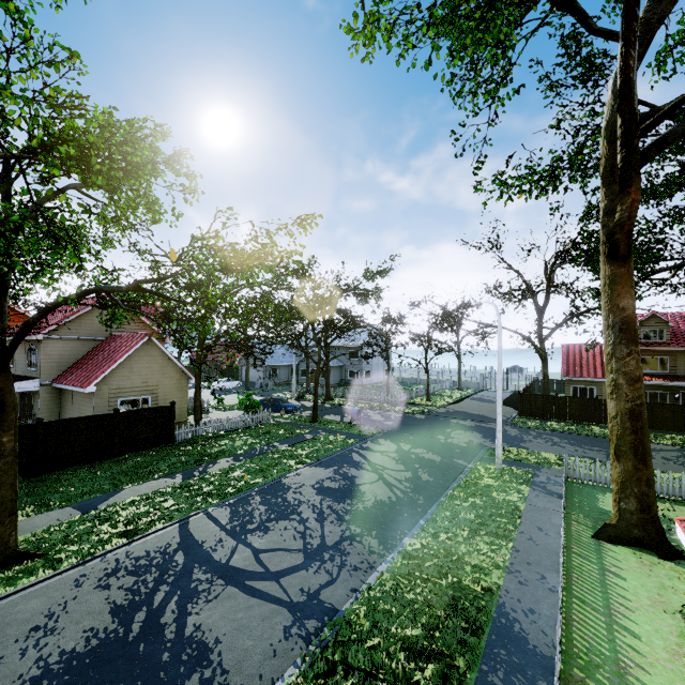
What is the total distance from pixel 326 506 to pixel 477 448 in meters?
11.9

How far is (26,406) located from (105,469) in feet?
43.0

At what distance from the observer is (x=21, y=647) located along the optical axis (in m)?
6.78

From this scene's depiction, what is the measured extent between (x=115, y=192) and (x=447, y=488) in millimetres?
15896

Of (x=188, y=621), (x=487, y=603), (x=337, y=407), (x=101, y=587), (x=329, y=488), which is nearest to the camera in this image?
(x=188, y=621)

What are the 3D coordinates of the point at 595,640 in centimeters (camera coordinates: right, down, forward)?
(513, 604, 695)

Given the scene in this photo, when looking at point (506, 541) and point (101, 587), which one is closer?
point (101, 587)

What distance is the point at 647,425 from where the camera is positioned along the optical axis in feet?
34.8

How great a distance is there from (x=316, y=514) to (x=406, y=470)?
6193mm

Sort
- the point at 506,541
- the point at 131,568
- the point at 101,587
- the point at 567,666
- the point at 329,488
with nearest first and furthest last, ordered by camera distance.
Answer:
the point at 567,666 < the point at 101,587 < the point at 131,568 < the point at 506,541 < the point at 329,488

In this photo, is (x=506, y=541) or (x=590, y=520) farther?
(x=590, y=520)

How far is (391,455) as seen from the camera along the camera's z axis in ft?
63.6

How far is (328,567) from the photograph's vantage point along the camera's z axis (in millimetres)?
9367

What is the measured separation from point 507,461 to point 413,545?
1040cm

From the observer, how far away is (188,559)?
380 inches

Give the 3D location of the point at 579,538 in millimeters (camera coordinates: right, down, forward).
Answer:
(7430, 6155, 10734)

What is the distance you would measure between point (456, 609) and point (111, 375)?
21.6 metres

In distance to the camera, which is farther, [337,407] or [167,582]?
[337,407]

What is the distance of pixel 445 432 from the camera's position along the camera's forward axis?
24.8 meters

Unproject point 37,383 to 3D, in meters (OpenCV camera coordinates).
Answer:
(-19.46, 2.63, 21.89)

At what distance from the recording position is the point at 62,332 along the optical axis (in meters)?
22.9

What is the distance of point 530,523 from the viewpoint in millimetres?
11648

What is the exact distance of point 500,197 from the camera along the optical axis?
1878cm
